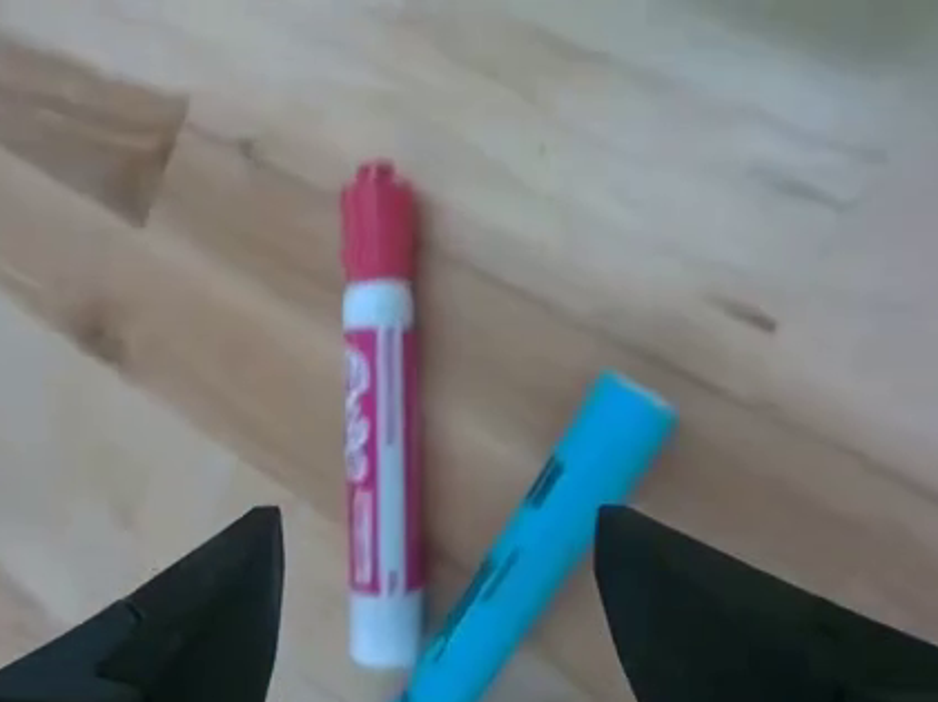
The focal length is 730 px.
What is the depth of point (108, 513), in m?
0.227
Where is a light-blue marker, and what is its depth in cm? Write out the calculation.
Location: (622, 424)
Opposite edges: (477, 574), (537, 613)
Span in the image = √((537 - 477)² + (613 - 574)²) = 72 px
Physical span ≈ 1.5 cm
Depth = focal length × physical span / span in the image = 730 × 1.5 / 72 = 15.2 cm
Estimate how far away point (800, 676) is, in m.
0.062
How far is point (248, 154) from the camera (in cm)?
19.5
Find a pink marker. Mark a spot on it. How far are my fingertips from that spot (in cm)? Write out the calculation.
Where the fingertips would meet: at (441, 526), depth ≈ 10.9 cm
Pink marker: at (379, 210), depth ≈ 17.0 cm
Ahead = object depth - fingertip depth = 17.0 - 10.9 = 6.1 cm
Right of the fingertips ≈ -0.9 cm
Down from the fingertips ≈ -6.4 cm
Distance = √(ahead² + right² + down²) = √(6.1² + (-0.9)² + (-6.4)²) = 8.9 cm
